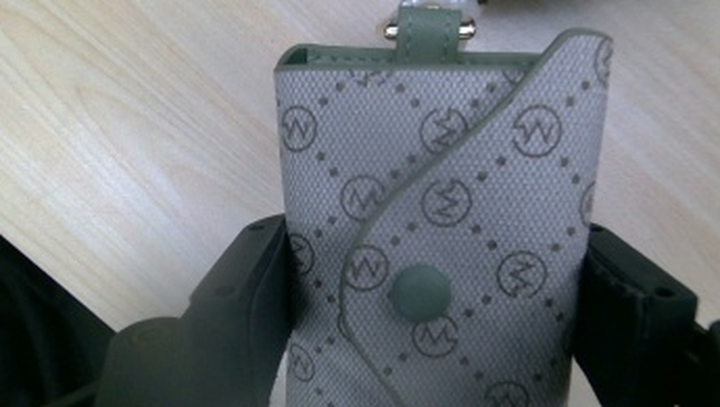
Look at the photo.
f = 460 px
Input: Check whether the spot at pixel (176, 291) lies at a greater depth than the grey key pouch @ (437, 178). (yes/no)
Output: yes
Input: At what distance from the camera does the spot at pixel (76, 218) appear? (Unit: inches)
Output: 7.2 inches or so.
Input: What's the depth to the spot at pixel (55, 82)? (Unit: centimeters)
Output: Roughly 17.1 centimeters.
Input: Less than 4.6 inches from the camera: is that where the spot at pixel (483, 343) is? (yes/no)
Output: yes
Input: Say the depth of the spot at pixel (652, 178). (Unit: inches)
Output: It's about 6.0 inches away.
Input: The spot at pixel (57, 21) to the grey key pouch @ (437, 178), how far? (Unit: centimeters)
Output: Straight line: 16.4 centimeters.
